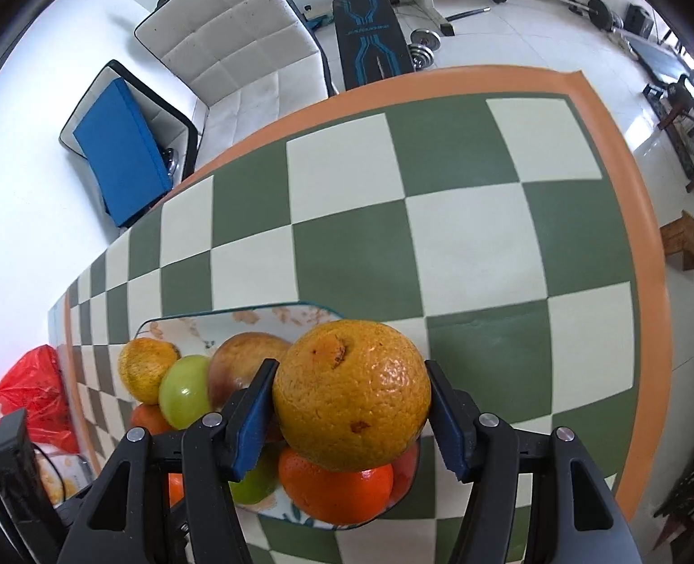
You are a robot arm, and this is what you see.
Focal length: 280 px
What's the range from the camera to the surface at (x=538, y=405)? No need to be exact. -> ~13 centimeters
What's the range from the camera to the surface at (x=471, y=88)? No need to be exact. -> ~16 centimeters
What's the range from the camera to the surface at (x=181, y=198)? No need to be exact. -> ~24 centimeters
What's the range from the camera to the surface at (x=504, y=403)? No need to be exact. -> ~14 centimeters
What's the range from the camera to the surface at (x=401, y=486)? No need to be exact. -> ~12 centimeters
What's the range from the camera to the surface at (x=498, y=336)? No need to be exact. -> ~15 centimeters
